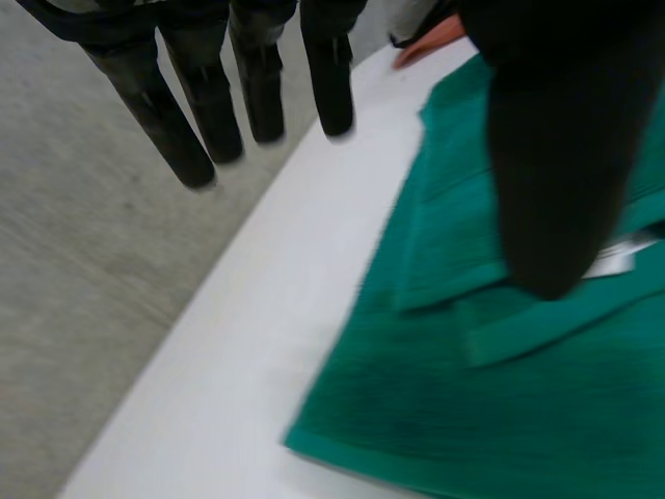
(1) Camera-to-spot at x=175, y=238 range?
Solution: 0.610 m
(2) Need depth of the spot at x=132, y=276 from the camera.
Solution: 0.564 m
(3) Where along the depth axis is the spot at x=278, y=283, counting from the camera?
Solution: 0.449 m
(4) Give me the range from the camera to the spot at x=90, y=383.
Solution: 0.518 m
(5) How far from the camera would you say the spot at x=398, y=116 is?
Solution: 0.506 m
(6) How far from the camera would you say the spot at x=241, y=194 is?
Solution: 0.697 m
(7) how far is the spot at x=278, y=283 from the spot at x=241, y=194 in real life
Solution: 0.298 m
